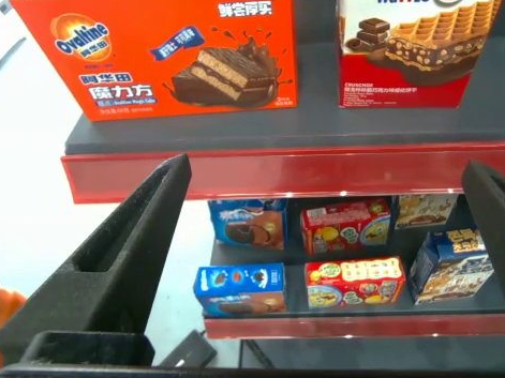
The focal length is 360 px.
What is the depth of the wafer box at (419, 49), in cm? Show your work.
Physical size: about 9.4 cm
Opposite edges: (339, 49), (481, 49)
Size in the image = 481 - 339 = 142 px
Depth = focal length * physical size / size in the image = 360 * 9.4 / 142 = 23.8 cm
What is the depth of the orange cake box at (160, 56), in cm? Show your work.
Physical size: about 16.0 cm
Opposite edges: (47, 56), (294, 56)
Size in the image = 294 - 47 = 247 px
Depth = focal length * physical size / size in the image = 360 * 16.0 / 247 = 23.3 cm
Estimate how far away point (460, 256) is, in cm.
43.8
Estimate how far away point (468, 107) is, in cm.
27.3
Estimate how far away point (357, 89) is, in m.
0.258
